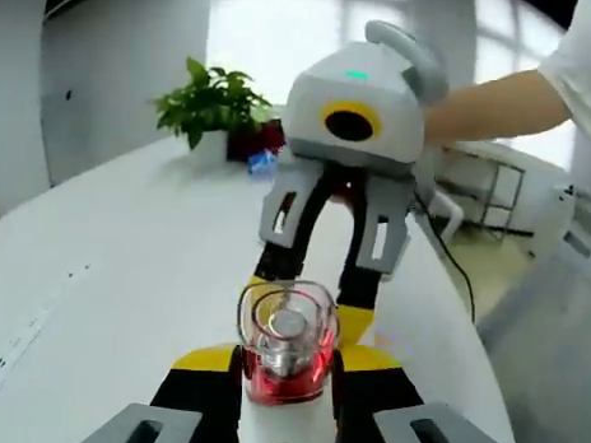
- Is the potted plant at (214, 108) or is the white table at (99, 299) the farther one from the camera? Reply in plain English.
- The potted plant, it's more distant.
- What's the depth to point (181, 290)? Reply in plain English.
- That's 33.3cm.
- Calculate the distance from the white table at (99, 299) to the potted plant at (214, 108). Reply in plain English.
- Just about 62.6cm.
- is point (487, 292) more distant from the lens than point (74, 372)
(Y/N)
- Y
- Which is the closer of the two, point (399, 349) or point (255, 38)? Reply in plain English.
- I'd say point (399, 349).
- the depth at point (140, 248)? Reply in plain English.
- It's 41.2cm away.
